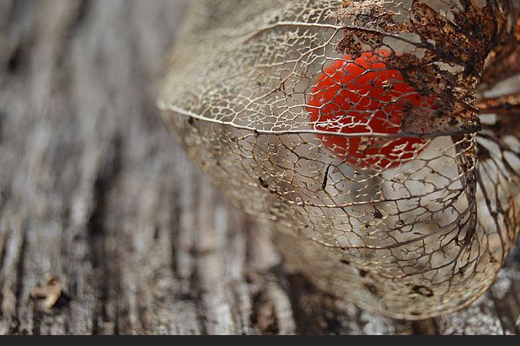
What's the camera's distance to the dried chinese lantern husk at <432, 50>?
Answer: 4.3 in.
Find the depth of the point at <39, 129>.
Answer: 5.9 in.
Would you say the orange-red fruit lies more than 8.8 in from where the camera is?
Answer: No.
From the camera's point of view, which is nearer: the point at <474, 276> or the point at <159, 146>?
Answer: The point at <474, 276>.
